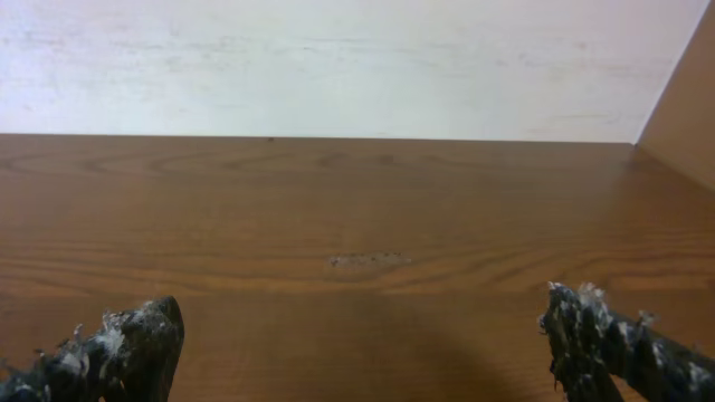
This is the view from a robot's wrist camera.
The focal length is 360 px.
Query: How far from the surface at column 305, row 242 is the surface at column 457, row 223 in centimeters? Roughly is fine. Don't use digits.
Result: eighteen centimetres
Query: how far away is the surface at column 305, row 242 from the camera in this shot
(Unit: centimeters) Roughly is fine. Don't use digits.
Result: thirty-eight centimetres
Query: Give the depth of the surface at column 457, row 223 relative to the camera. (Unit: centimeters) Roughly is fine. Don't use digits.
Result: forty-two centimetres
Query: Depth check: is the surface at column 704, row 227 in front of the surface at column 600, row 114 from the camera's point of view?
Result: yep
